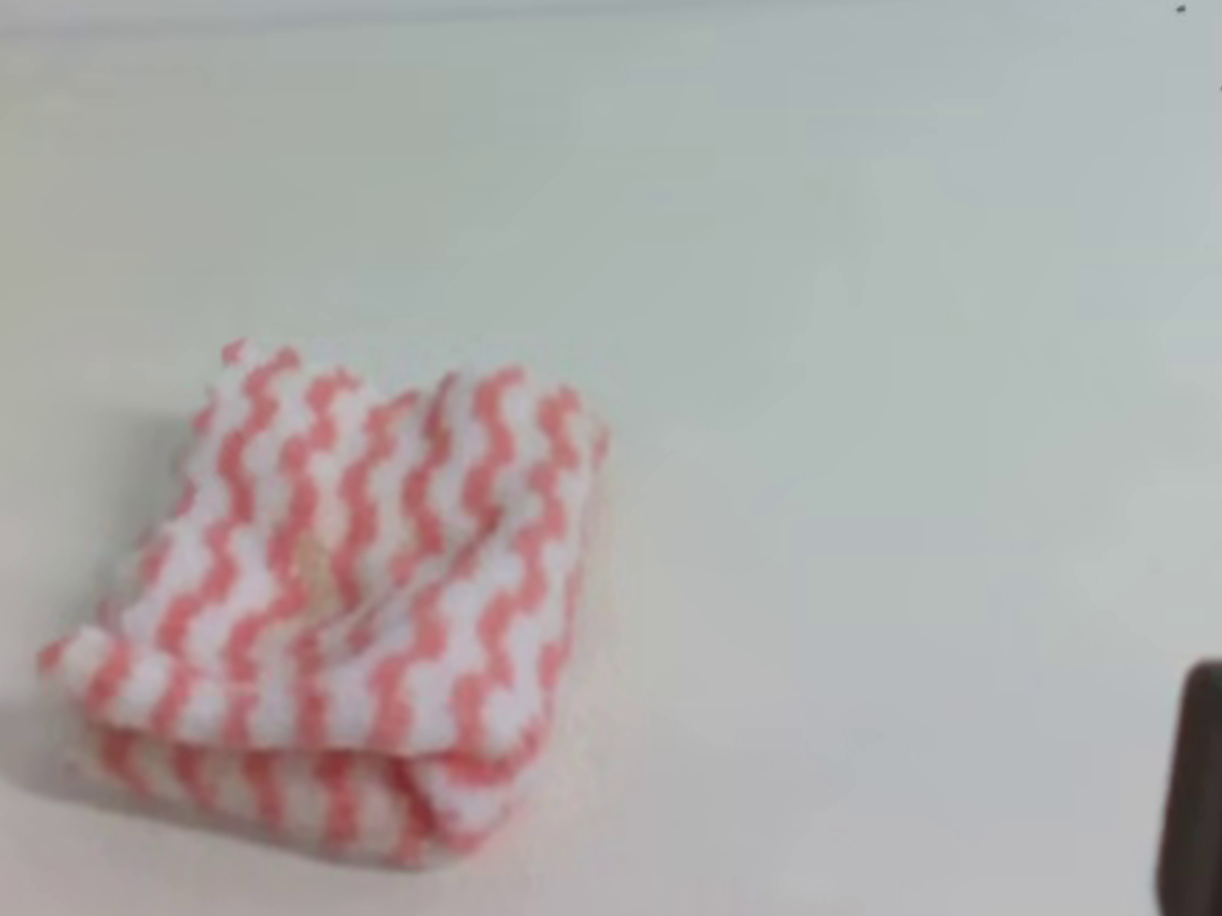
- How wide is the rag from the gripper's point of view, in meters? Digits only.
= 0.092
